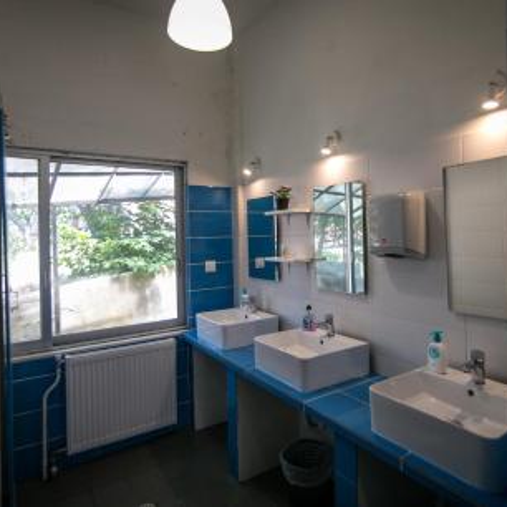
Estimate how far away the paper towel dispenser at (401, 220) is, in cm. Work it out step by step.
Endpoints: (399, 193), (399, 257)
Physical size ≈ 29.3 cm
Apparent size = 257 − 193 = 64 px
Focal length ≈ 390 px
Depth = focal length × physical size ÷ apparent size = 390 × 29.3 ÷ 64 = 178.5 cm
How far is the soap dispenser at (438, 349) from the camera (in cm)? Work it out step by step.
Endpoints: (437, 330), (437, 373)
Physical size ≈ 18.0 cm
Apparent size = 373 − 330 = 43 px
Depth = focal length × physical size ÷ apparent size = 390 × 18.0 ÷ 43 = 163.3 cm
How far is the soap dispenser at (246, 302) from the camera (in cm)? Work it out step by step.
Endpoints: (242, 287), (248, 317)
Physical size ≈ 23.5 cm
Apparent size = √((248 − 242)² + (317 − 287)²) = 31 px
Depth = focal length × physical size ÷ apparent size = 390 × 23.5 ÷ 31 = 295.6 cm
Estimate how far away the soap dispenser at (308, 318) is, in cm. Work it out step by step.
Endpoints: (309, 303), (309, 331)
Physical size ≈ 16.7 cm
Apparent size = 331 − 303 = 28 px
Depth = focal length × physical size ÷ apparent size = 390 × 16.7 ÷ 28 = 232.6 cm
